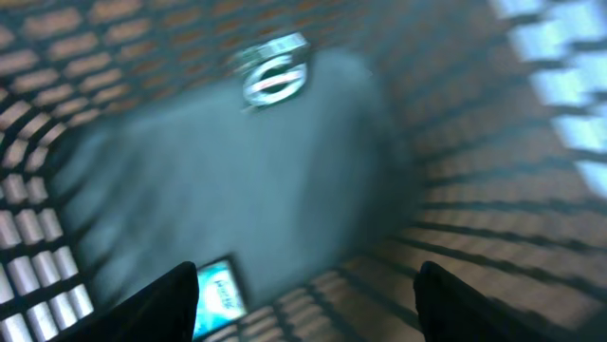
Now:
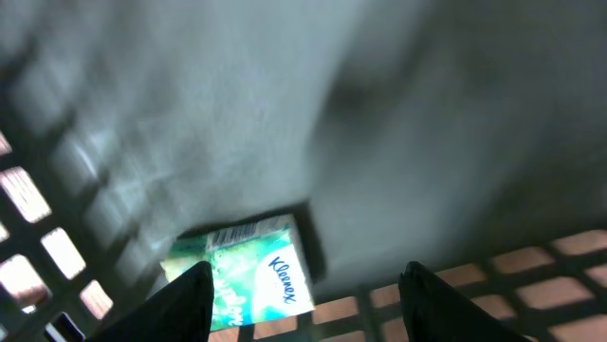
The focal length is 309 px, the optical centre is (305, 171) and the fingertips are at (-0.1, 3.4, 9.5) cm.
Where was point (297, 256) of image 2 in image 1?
[232, 283]
